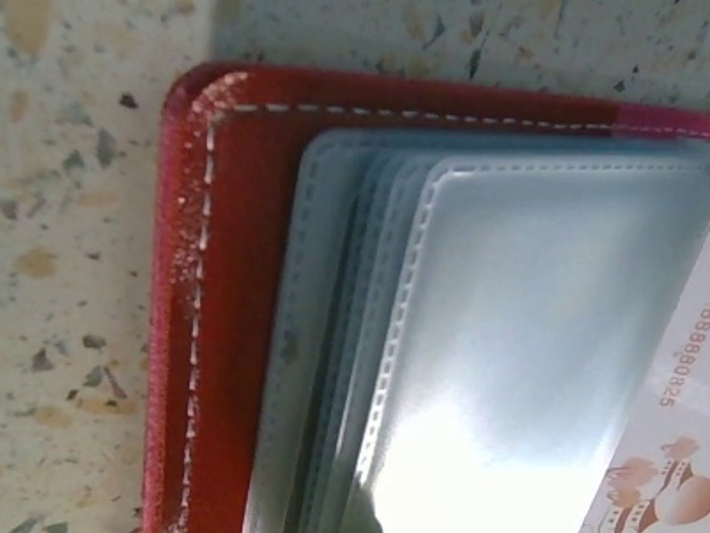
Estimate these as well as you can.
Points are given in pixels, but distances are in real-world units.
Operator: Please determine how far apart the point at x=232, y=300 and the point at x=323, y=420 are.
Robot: 1.9 centimetres.
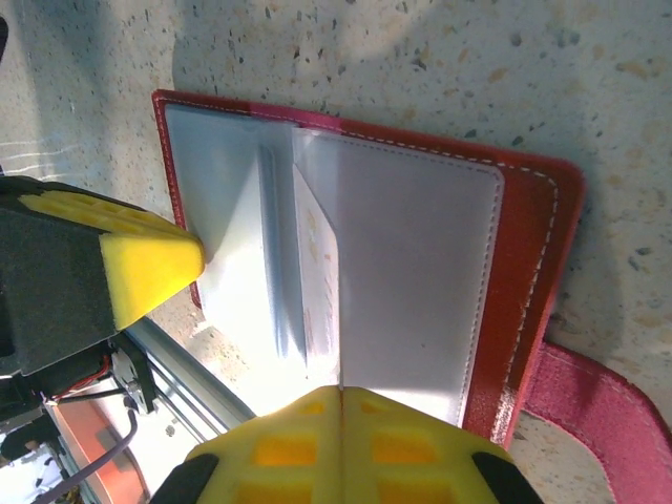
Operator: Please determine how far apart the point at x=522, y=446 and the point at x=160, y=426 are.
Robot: 37.9 centimetres.
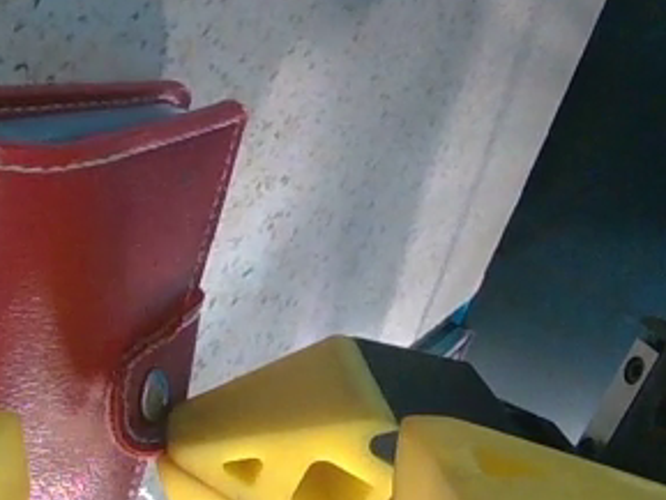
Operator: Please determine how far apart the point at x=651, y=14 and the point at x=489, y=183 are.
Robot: 26.6 centimetres.
